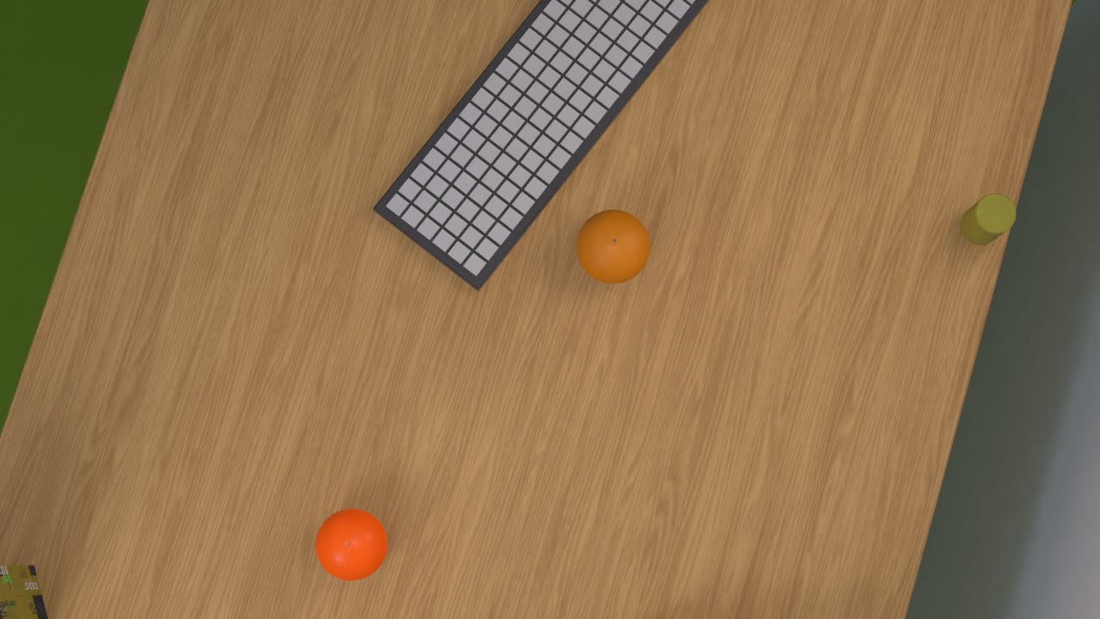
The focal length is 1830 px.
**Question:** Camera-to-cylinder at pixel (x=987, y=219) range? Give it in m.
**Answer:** 1.71

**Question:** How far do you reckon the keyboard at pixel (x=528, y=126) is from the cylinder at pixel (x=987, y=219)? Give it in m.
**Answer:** 0.45

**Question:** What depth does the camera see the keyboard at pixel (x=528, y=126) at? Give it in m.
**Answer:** 1.77

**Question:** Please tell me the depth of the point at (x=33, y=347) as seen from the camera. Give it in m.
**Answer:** 1.76

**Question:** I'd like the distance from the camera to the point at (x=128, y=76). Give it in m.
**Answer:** 1.80

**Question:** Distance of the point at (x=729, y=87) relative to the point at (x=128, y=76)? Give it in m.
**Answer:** 0.59

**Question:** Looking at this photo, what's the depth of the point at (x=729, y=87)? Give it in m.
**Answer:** 1.80

